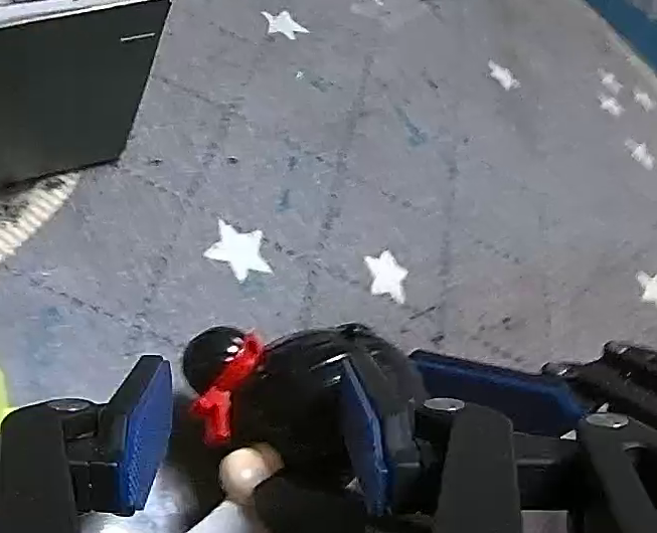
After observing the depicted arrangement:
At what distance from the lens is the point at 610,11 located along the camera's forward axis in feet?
5.323

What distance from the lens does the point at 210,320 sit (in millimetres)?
237

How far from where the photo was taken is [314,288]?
26.4 centimetres

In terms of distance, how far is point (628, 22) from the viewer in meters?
1.647

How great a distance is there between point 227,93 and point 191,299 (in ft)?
0.361

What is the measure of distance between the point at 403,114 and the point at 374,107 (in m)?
0.017

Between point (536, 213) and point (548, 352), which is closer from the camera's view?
point (548, 352)

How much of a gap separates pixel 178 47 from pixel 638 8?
1.752m

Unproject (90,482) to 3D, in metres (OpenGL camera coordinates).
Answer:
(-0.033, -0.031, -0.100)

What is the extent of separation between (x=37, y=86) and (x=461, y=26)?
31.7cm

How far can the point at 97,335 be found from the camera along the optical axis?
214 mm

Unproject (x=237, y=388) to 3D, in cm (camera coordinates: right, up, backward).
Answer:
(-2.2, -3.0, -18.3)

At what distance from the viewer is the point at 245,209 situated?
273mm

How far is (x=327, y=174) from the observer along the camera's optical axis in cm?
30.5

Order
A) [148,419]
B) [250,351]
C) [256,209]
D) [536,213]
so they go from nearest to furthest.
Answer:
1. [148,419]
2. [250,351]
3. [256,209]
4. [536,213]

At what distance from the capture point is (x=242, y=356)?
0.615 ft

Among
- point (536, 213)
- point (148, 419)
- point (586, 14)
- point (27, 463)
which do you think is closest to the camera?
point (27, 463)

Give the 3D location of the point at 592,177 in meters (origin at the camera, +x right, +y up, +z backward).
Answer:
(0.150, 0.048, -0.404)

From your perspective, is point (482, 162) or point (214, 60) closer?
point (214, 60)

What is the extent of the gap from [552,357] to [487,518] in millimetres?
234

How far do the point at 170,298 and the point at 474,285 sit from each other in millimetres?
129

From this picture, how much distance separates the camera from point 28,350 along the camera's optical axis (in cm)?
20.1

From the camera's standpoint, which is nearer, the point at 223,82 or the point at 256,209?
the point at 256,209
